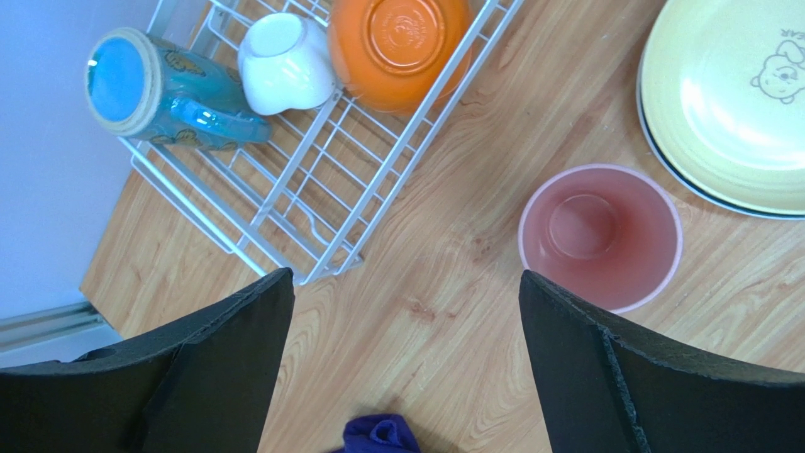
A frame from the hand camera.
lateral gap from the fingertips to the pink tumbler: right 16.4 cm
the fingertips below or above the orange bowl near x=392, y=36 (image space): below
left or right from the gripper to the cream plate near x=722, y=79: right
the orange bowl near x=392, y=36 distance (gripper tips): 19.8 cm
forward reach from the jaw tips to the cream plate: 20.1 cm
